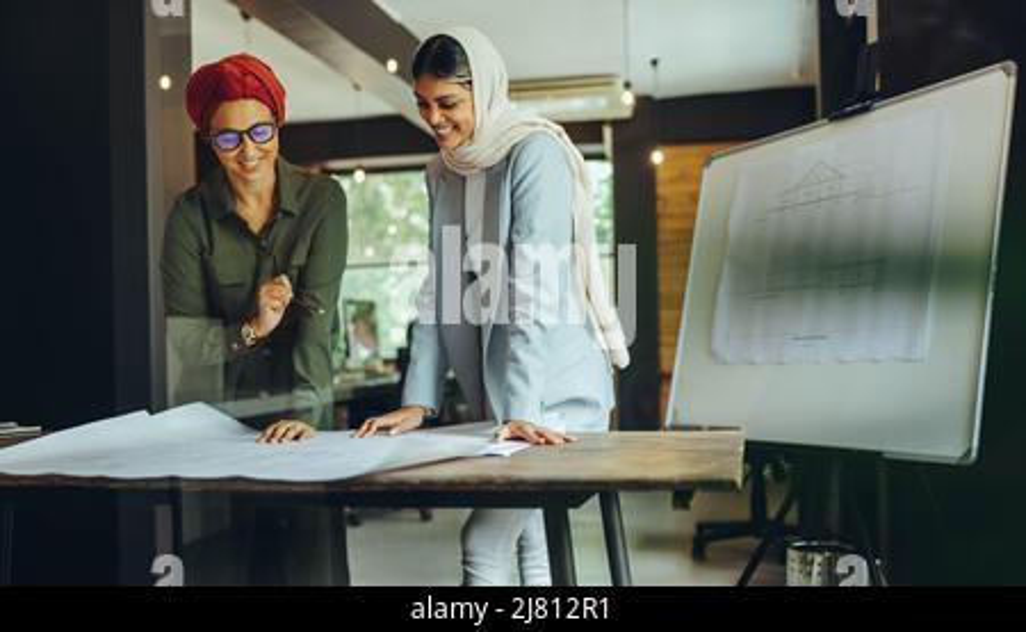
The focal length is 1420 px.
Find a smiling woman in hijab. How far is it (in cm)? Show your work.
Pixel: (505, 284)
Endpoints: (477, 33), (532, 585)
Size in the image = sqrt((532 - 477)**2 + (585 - 33)**2) = 555 px
Physical size ~ 108.6 cm
Distance from the camera = focal length * physical size / size in the image = 1420 * 108.6 / 555 = 277.9 cm
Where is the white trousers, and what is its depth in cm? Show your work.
Pixel: (505, 546)
Endpoints: (463, 546), (548, 551)
Size in the image = sqrt((548 - 463)**2 + (551 - 546)**2) = 85 px
Physical size ~ 16.3 cm
Distance from the camera = focal length * physical size / size in the image = 1420 * 16.3 / 85 = 272.3 cm
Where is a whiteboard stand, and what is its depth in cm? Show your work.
Pixel: (853, 277)
Endpoints: (758, 519), (1004, 62)
Size in the image = sqrt((1004 - 758)**2 + (519 - 62)**2) = 519 px
Physical size ~ 104.4 cm
Distance from the camera = focal length * physical size / size in the image = 1420 * 104.4 / 519 = 285.6 cm
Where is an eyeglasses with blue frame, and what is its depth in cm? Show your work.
Pixel: (235, 135)
Endpoints: (210, 142), (277, 131)
Size in the image = sqrt((277 - 210)**2 + (142 - 131)**2) = 68 px
Physical size ~ 14.2 cm
Distance from the camera = focal length * physical size / size in the image = 1420 * 14.2 / 68 = 296.5 cm
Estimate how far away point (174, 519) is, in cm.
291.0
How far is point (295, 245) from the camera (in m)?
2.986
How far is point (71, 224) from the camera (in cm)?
327.5
